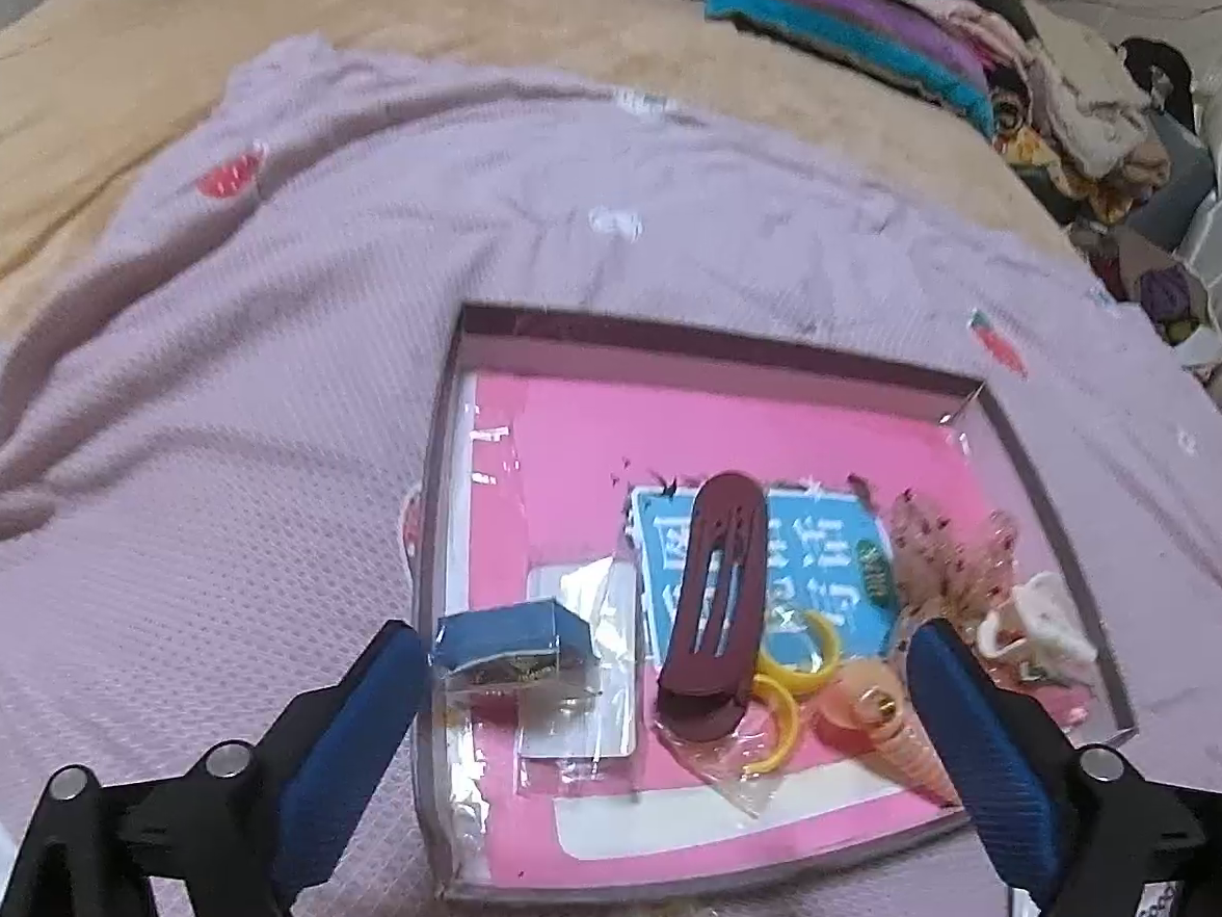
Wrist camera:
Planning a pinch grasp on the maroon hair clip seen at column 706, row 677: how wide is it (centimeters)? I'd put it at 3.2 cm.
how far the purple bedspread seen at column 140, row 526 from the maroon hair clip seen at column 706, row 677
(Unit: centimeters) Straight line: 22.1 cm.
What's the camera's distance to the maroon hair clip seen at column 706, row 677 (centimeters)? The depth is 19.7 cm.
